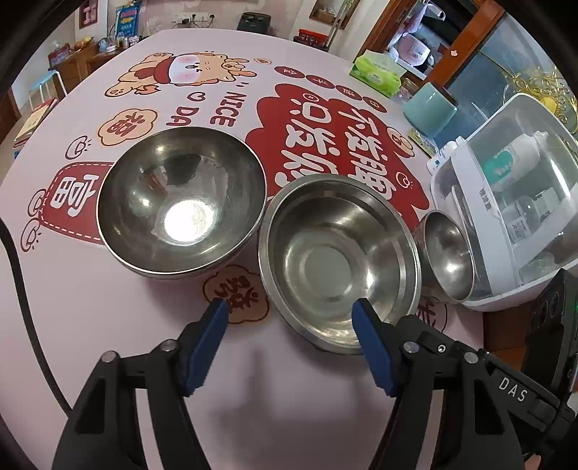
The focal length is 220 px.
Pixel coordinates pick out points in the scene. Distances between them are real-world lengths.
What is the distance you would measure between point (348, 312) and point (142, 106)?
14.84 inches

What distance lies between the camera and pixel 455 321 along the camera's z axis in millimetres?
239

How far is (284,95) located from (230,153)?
9.55 inches

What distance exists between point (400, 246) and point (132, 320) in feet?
0.813

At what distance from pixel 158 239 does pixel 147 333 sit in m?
0.077

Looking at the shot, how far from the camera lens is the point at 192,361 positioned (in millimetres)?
69

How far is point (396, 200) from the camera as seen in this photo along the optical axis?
283 mm

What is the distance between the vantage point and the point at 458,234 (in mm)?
220

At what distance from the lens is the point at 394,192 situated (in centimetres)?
28.8

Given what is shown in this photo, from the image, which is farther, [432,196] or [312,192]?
[432,196]

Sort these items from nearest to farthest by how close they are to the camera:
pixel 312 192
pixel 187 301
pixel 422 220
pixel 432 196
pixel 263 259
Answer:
pixel 263 259, pixel 187 301, pixel 312 192, pixel 422 220, pixel 432 196

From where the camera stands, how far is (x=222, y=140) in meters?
0.150

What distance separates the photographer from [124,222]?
0.124 metres

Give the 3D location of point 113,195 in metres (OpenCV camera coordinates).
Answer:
(-0.123, -0.035, 0.119)

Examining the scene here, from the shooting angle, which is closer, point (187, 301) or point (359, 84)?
point (187, 301)

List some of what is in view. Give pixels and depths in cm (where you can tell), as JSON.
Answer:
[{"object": "green tissue box", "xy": [375, 74], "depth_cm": 41.5}, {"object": "pink-sided bowl", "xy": [180, 202], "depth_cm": 15.4}, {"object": "white dish cabinet", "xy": [505, 202]}, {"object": "pink printed tablecloth", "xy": [108, 307], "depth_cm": 13.7}, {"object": "small bowl", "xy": [448, 256], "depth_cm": 22.3}]

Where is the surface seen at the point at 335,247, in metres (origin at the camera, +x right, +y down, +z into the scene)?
(0.046, 0.002, 0.214)

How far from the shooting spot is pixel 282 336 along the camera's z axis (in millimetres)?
175
